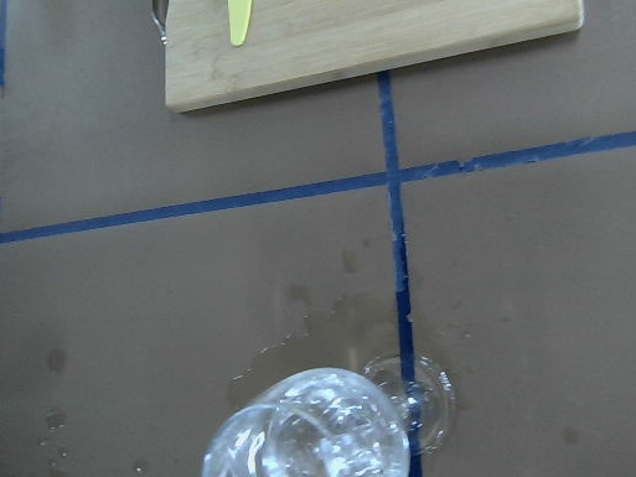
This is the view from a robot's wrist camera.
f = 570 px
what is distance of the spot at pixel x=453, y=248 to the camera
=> 40.0 cm.
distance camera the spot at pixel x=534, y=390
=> 36.9 cm.
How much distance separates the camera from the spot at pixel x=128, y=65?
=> 53.4 cm.
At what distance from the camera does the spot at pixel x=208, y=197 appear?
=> 48.3 cm.
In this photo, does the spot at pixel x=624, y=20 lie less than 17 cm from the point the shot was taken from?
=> No.
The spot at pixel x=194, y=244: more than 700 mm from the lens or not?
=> No.
